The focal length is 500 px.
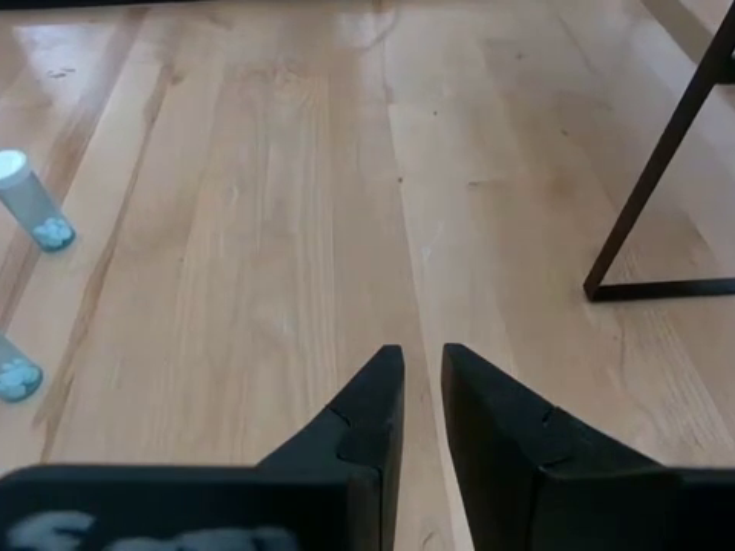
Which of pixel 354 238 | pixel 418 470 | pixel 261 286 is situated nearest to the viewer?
pixel 418 470

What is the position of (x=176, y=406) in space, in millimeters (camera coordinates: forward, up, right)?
(252, -67, -97)

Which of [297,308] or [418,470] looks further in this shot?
[297,308]

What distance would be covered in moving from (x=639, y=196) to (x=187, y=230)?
0.263 m

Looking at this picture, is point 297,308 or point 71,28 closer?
point 297,308

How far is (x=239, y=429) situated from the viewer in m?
0.244

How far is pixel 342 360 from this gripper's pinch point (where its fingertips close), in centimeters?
16.1

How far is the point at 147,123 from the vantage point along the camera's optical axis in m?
0.398

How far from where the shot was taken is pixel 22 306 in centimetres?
29.1

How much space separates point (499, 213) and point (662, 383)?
13.9 cm

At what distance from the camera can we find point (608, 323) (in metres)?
0.276

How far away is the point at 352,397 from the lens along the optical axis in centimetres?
7.7

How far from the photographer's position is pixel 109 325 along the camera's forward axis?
0.282 m

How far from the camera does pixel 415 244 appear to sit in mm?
314

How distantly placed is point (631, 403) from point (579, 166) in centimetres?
18.2

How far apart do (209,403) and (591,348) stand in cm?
20.5

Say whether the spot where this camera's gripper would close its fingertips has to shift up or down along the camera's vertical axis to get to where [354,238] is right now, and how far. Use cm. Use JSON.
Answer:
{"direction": "up", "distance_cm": 4.3}

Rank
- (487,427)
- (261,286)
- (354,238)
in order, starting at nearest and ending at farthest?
(487,427)
(261,286)
(354,238)

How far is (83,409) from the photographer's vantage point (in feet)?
0.827

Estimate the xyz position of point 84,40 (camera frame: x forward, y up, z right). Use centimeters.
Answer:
(48.4, 23.0, -27.6)

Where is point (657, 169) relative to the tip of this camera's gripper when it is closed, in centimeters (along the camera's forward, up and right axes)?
(10.3, 6.5, 11.4)

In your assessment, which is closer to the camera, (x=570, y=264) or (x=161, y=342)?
(x=161, y=342)

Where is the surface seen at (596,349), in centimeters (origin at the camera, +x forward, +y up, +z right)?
(26.6, -4.0, 12.4)

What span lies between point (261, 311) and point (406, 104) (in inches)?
8.68

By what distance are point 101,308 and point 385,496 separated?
277 millimetres

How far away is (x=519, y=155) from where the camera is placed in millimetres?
365

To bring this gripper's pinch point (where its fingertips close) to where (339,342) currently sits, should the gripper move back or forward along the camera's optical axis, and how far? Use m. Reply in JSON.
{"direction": "forward", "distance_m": 0.164}
